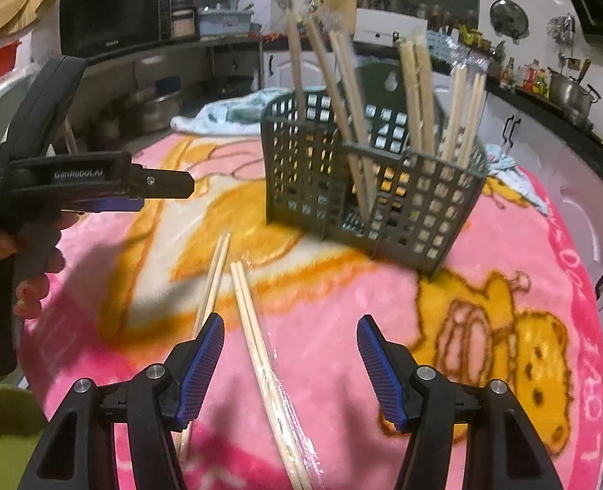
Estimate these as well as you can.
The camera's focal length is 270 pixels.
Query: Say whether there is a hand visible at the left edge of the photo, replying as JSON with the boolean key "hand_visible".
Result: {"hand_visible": true}
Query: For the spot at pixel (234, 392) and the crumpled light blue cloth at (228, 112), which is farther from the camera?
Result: The crumpled light blue cloth at (228, 112)
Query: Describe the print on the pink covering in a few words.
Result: Yellow-orange cartoon animal figures
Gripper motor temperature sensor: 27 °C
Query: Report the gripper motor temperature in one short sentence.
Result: The gripper motor temperature is 27 °C.
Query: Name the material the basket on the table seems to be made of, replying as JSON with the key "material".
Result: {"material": "plastic"}
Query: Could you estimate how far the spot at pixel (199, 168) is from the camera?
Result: 353 millimetres
